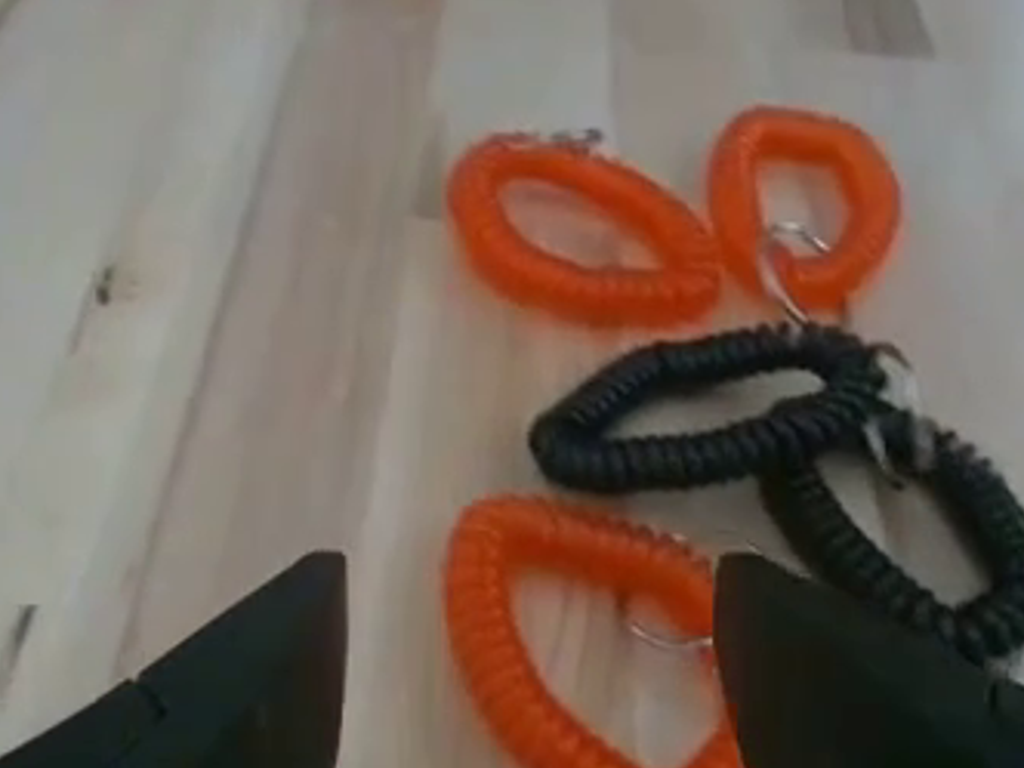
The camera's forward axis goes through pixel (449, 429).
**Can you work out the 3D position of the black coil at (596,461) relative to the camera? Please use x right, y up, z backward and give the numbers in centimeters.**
[2.5, -0.5, -16.9]

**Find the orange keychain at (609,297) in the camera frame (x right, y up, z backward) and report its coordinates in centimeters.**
[3.2, 2.6, -19.9]

